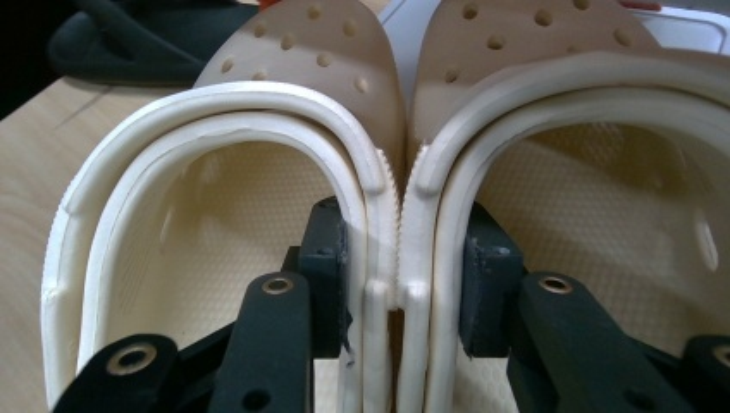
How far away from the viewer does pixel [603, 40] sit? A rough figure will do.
Somewhere near 99 mm.
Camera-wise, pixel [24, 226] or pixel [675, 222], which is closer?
Pixel [675, 222], I think.
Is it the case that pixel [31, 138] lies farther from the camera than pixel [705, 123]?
Yes.
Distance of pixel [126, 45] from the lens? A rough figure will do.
Close to 319 mm.
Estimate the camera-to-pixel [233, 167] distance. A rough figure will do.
160 mm or so.
